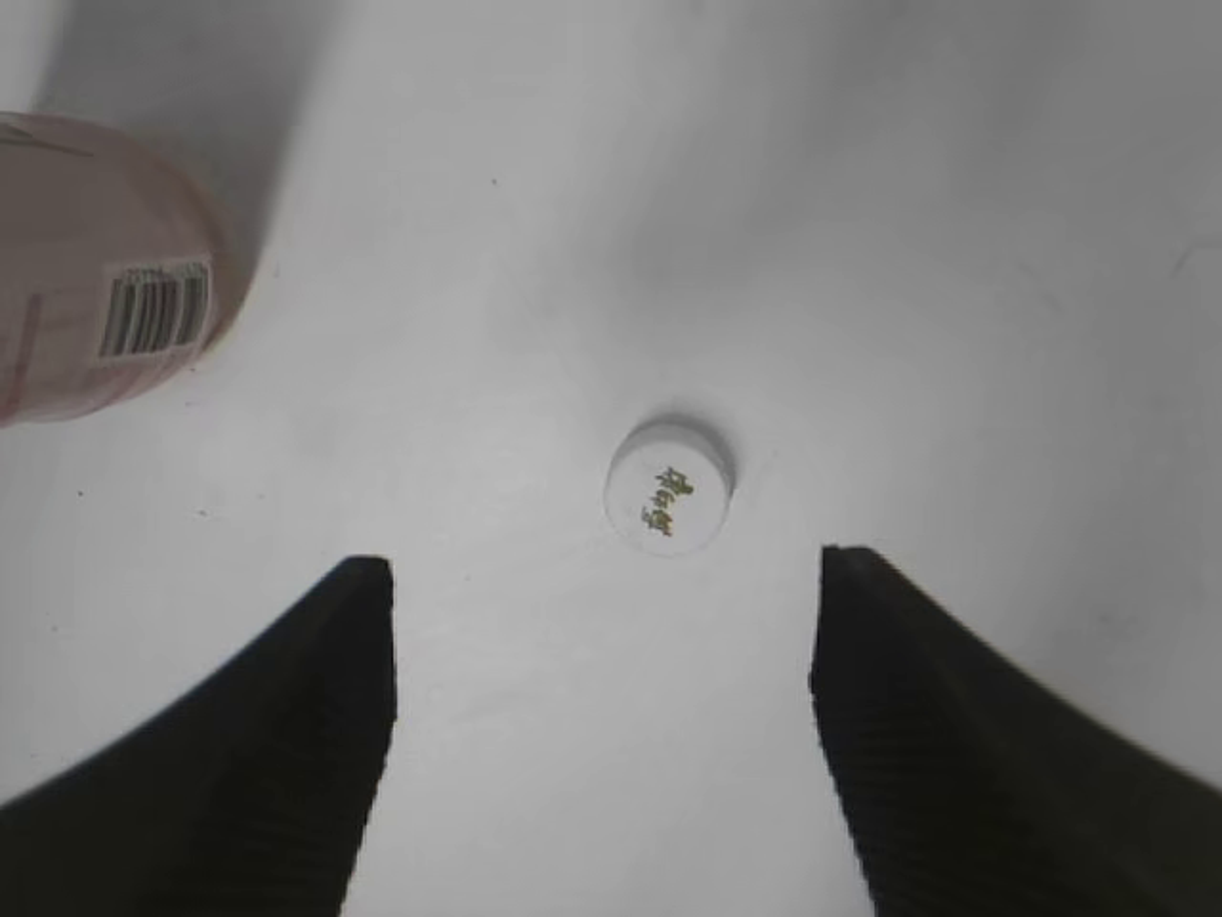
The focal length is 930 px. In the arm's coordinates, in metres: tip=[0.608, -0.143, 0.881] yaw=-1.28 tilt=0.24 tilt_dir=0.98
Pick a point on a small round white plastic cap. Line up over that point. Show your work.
Small round white plastic cap: pixel (669, 482)
Where the gripper would land: (654, 463)
Offset right in the image ≈ 0.003 m
Offset up in the image ≈ -0.004 m
Image right, in the arm's axes = (cos(yaw), sin(yaw)) = (cos(-1.28), sin(-1.28)) = (0.287, -0.958)
Image up, in the arm's axes = (-sin(yaw), cos(yaw)) = (0.958, 0.287)
Move = offset right · image right + offset up · image up = 0.003 · (0.287, -0.958) + (-0.004) · (0.958, 0.287) = (-0.003, -0.004) m
New position = tip + move = (0.608, -0.143) + (-0.003, -0.004) = (0.605, -0.147) m
Length of the move = √((-0.003)² + (-0.004)²) = 0.005 m
Lined up already (within 0.02 m)? 0.005 < 0.02, so yes
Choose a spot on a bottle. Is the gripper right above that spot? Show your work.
Bottle: pixel (117, 266)
Where the gripper would land: (654, 463)
Offset right in the image ≈ -0.095 m
Offset up in the image ≈ 0.040 m
Image right, in the arm's axes = (cos(yaw), sin(yaw)) = (cos(-1.28), sin(-1.28)) = (0.287, -0.958)
Image up, in the arm's axes = (-sin(yaw), cos(yaw)) = (0.958, 0.287)
Move = offset right · image right + offset up · image up = -0.095 · (0.287, -0.958) + 0.040 · (0.958, 0.287) = (0.011, 0.102) m
New position = tip + move = (0.608, -0.143) + (0.011, 0.102) = (0.619, -0.041) m
Length of the move = √(0.011² + 0.102²) = 0.103 m
Lined up (within 0.02 m)? 0.103 ≥ 0.02, so no
